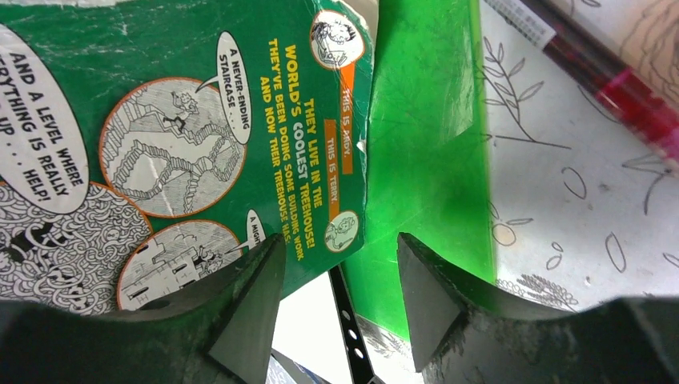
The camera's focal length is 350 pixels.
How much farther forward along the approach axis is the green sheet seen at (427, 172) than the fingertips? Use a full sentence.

Moving straight along its axis, the tool tip reaches the level of the green sheet seen at (427, 172) after 0.8 inches.

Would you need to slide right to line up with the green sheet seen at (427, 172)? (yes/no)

yes

